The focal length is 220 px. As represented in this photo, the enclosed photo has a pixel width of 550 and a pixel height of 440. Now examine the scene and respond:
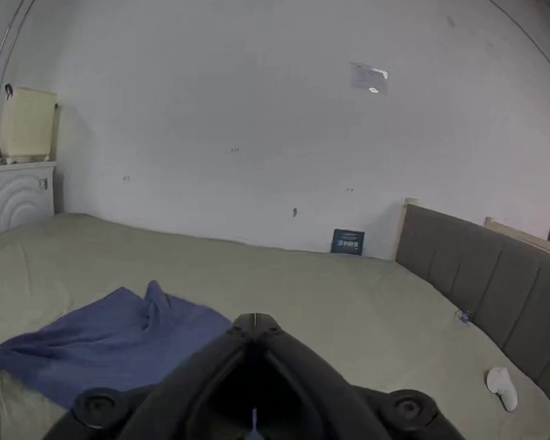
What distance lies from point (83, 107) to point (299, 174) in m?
1.496

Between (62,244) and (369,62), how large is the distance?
5.808 feet

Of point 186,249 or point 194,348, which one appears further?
point 186,249

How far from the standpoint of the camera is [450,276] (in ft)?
2.092

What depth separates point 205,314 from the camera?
0.488 m

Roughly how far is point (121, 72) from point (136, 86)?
0.187 m

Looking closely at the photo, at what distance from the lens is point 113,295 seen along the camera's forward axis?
460 mm

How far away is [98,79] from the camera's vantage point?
3.150 feet

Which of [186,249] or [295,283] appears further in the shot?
[186,249]

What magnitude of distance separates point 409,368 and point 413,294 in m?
0.368

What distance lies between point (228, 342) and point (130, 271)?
27.56 inches

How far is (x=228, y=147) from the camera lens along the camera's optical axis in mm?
1085

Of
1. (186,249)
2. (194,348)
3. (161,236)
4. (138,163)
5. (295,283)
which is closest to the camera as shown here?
(194,348)

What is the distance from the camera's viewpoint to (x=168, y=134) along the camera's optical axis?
1.061 meters

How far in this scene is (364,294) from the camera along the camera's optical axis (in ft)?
2.284

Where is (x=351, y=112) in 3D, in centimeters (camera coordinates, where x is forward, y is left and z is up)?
(105.4, -41.1, 55.9)

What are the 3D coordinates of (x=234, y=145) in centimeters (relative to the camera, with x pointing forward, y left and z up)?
(108.4, 20.2, 37.9)

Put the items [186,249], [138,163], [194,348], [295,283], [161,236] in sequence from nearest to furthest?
[194,348] → [295,283] → [186,249] → [161,236] → [138,163]

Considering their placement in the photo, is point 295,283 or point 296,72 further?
point 296,72

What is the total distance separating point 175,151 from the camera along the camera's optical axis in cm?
108.1

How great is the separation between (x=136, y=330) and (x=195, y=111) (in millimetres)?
1056

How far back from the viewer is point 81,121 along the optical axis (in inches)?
40.02

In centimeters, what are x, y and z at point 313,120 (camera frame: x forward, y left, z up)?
(106.3, -20.2, 50.6)
